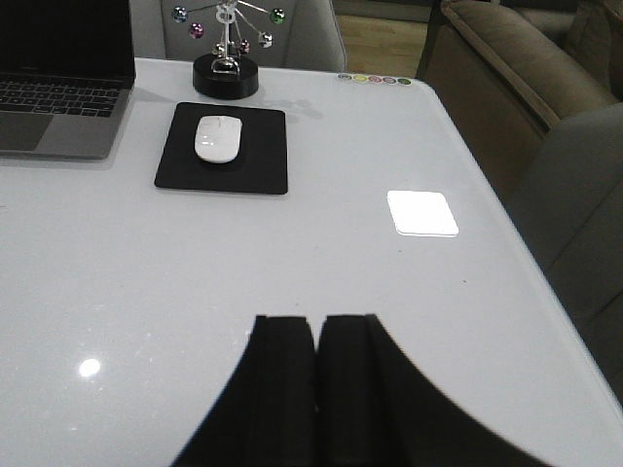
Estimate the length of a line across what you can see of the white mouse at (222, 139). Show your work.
True size ≈ 5.6 cm
Endpoints: (196, 136), (238, 141)
Size in the image = √((238 - 196)² + (141 - 136)²) = 42 px
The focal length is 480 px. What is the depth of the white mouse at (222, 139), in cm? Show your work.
Depth = focal length · true size / size in the image = 480 · 5.6 / 42 = 64.0 cm
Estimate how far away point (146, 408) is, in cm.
38.6
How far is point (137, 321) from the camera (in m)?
0.443
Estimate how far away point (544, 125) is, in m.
1.113
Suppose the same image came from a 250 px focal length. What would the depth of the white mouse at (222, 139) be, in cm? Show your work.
Depth = focal length · true size / size in the image = 250 · 5.6 / 42 = 33.3 cm
